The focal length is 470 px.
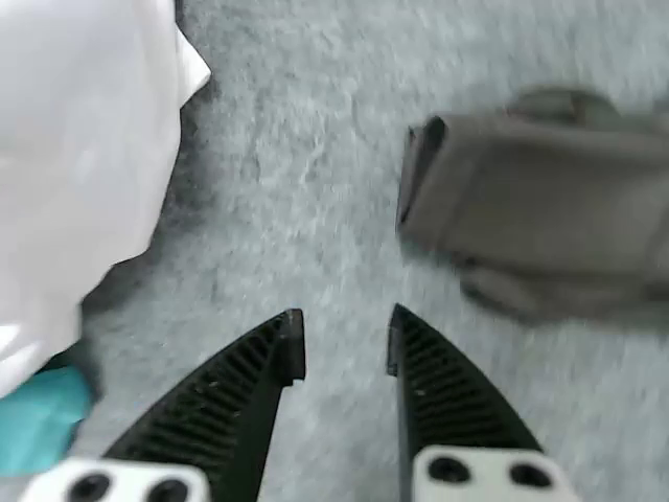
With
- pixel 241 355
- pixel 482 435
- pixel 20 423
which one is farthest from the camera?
pixel 20 423

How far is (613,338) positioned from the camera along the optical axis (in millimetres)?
231

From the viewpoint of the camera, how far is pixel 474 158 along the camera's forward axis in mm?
217

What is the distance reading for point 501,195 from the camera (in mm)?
222

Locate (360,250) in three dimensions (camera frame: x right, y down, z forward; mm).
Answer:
(18, 2, 224)

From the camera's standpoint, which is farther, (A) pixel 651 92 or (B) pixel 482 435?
(A) pixel 651 92

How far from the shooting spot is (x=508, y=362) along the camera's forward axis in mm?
228

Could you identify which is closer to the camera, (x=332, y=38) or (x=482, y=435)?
(x=482, y=435)

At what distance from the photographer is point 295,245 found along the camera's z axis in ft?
0.727

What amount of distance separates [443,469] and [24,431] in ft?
0.676

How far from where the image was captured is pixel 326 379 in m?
0.219

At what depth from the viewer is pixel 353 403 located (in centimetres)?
22.0

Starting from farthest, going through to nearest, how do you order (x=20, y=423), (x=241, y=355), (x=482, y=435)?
(x=20, y=423)
(x=241, y=355)
(x=482, y=435)

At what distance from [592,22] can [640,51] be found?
29 mm

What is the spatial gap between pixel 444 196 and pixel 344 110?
0.202ft

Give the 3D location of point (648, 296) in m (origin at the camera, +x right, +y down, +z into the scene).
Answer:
(0.158, 0.025, 0.231)

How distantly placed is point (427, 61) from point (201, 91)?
0.106 metres

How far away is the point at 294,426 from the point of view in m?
0.218

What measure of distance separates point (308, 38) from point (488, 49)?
0.086 metres

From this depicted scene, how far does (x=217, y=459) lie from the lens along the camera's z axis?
0.264 ft

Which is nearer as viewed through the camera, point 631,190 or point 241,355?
point 241,355

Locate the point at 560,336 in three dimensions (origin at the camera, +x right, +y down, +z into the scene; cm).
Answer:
(11.4, 4.3, 22.9)

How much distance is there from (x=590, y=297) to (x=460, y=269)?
65 mm
